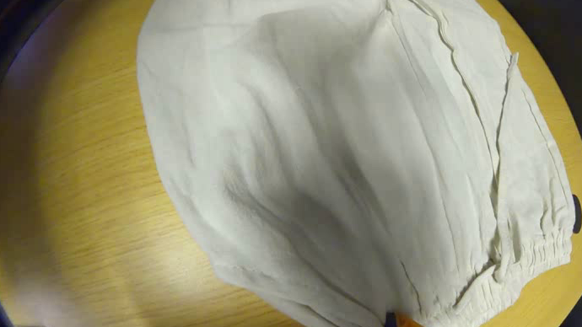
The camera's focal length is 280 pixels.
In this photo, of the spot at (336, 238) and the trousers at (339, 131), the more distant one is the trousers at (339, 131).
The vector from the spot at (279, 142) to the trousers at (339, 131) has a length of 4 cm.
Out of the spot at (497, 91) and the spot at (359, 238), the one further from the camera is the spot at (497, 91).
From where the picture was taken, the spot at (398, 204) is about 14 cm away.
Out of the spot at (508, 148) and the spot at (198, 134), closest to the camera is the spot at (198, 134).
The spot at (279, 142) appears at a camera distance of 14 cm.
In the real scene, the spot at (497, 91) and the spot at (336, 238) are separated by 24 cm, point to point.
